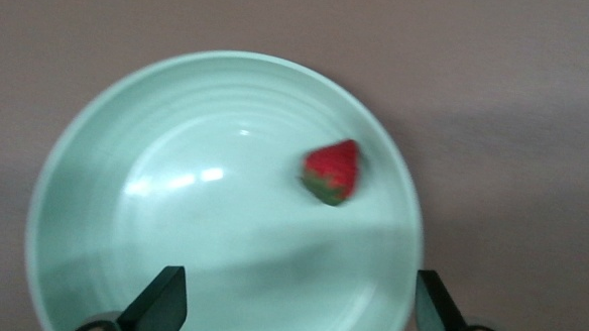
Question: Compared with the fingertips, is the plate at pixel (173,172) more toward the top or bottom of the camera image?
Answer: The plate at pixel (173,172) is closer to the top edge than the fingertips.

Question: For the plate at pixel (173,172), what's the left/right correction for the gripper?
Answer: Should be 75mm to the left.

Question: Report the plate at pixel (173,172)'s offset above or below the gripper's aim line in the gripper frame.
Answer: Move the gripper 41mm up.

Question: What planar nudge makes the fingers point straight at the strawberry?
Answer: Correction is 12mm to the right and 46mm up.

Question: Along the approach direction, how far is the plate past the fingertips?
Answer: 58mm along the approach axis.

